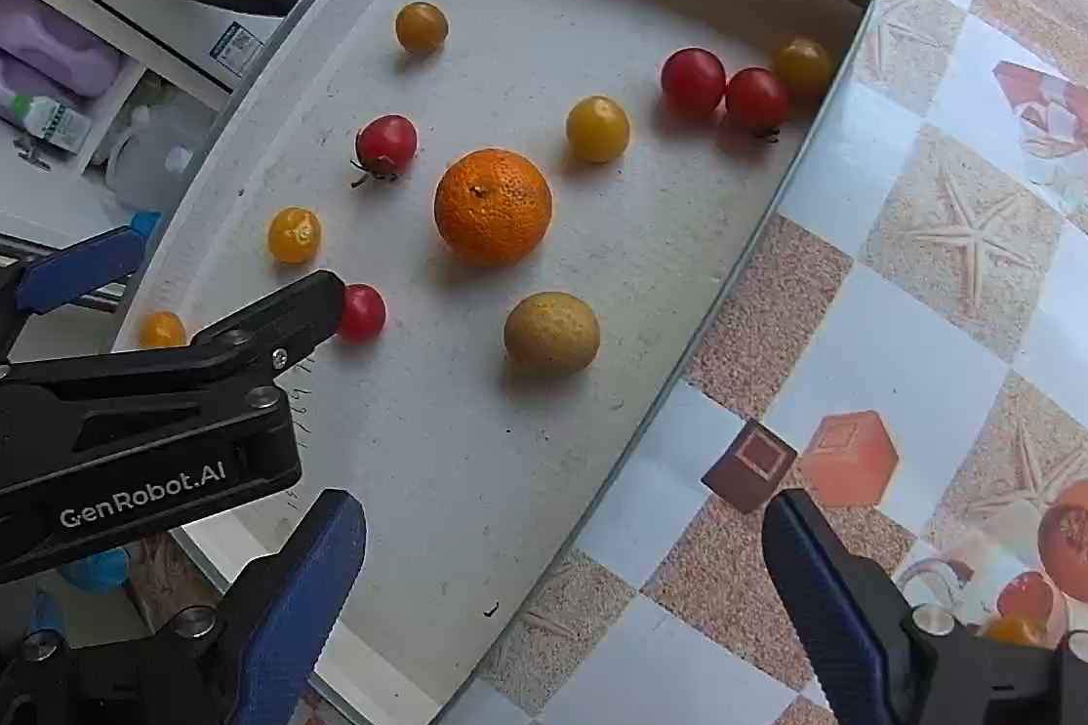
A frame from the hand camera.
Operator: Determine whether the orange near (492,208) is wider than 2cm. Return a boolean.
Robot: True
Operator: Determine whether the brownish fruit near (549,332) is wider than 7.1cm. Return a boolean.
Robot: False
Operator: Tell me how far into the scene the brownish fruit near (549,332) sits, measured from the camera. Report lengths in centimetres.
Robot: The camera sees the brownish fruit near (549,332) at a depth of 17.2cm.
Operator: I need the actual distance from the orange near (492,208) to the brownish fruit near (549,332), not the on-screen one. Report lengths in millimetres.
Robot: The distance of the orange near (492,208) from the brownish fruit near (549,332) is about 40mm.
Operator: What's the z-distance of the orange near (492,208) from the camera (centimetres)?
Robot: Seen from the camera, the orange near (492,208) lies at a depth of 17.3cm.
